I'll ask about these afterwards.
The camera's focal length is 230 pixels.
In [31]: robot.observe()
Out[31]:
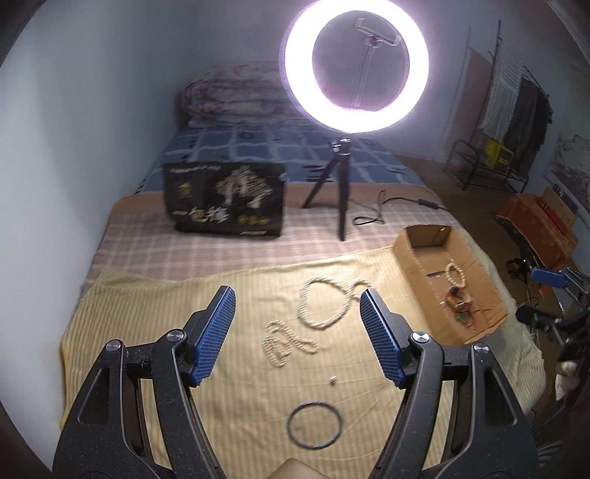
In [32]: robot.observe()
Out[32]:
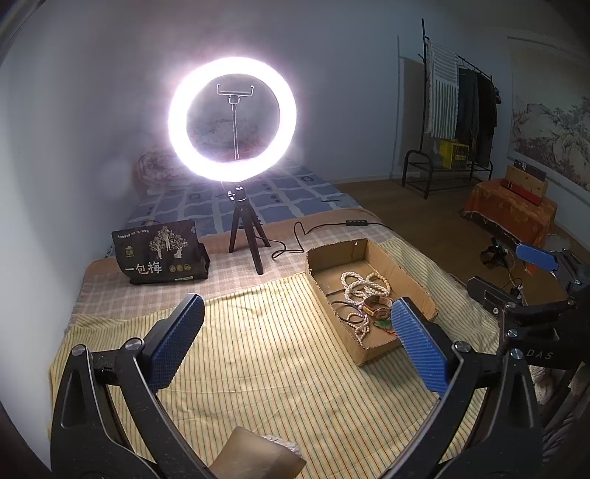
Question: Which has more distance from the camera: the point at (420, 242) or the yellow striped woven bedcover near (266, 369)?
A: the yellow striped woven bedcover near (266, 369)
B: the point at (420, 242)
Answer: B

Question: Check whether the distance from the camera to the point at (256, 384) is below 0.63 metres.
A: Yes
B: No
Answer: A

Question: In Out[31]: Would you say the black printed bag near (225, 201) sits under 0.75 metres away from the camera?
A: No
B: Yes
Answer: B

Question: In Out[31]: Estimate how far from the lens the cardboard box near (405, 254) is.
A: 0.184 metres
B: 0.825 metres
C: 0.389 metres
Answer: C

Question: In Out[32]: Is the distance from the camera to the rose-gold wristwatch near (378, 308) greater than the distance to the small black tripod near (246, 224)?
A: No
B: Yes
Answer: A

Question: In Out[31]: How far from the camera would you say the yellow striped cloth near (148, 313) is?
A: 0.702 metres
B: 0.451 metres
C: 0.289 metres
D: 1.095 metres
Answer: C

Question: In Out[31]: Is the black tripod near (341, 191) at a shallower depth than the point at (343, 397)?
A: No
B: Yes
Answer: A

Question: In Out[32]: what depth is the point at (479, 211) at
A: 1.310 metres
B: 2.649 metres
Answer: A

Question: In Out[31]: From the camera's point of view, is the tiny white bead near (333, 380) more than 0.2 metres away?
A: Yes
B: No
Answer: A

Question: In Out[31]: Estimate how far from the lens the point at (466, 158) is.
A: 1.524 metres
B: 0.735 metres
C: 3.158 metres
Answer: A

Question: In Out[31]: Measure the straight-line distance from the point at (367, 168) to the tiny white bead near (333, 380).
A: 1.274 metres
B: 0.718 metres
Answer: B

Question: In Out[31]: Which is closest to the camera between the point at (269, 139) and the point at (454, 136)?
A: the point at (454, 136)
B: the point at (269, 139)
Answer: B

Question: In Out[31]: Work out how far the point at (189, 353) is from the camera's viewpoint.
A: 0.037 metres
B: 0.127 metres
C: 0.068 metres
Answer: C

